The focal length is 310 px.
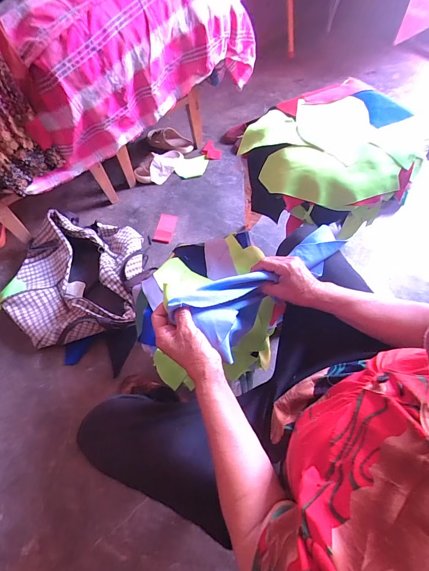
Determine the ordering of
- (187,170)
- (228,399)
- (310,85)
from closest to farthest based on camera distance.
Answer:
1. (228,399)
2. (187,170)
3. (310,85)

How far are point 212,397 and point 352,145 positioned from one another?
1.857ft

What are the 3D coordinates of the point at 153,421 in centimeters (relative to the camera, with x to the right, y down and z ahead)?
(-9.4, 20.9, 47.9)

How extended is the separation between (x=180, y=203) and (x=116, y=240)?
31.6 centimetres

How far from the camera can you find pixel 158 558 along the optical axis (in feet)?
2.363

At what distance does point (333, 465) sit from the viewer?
0.282 meters

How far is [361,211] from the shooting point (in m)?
0.677

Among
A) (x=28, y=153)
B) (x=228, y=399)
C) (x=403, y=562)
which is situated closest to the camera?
(x=403, y=562)

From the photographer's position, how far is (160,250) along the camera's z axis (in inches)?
45.59

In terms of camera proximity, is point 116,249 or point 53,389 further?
point 116,249

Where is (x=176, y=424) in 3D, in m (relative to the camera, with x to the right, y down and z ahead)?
(-0.058, 0.215, 0.479)

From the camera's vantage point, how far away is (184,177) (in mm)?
1328

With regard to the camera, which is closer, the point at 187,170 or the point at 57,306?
the point at 57,306

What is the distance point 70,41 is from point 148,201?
574 mm

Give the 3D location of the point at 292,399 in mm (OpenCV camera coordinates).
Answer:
(115, 167, 457)

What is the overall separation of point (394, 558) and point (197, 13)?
119.2cm

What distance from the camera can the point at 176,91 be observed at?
1012mm

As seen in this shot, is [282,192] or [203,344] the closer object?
[203,344]

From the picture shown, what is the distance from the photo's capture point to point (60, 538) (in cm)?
75.7

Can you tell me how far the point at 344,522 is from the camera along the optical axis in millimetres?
223

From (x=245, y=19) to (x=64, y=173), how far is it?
0.759 m

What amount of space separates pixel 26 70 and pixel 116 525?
3.799ft

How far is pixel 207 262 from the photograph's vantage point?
2.434 feet
